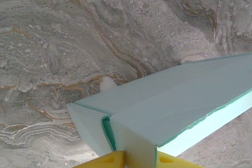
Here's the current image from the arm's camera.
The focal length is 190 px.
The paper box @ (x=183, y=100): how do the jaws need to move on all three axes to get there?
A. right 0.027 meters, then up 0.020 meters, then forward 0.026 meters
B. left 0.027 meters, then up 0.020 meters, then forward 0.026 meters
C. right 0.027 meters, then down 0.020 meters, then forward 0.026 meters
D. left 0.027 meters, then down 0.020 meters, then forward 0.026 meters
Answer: A
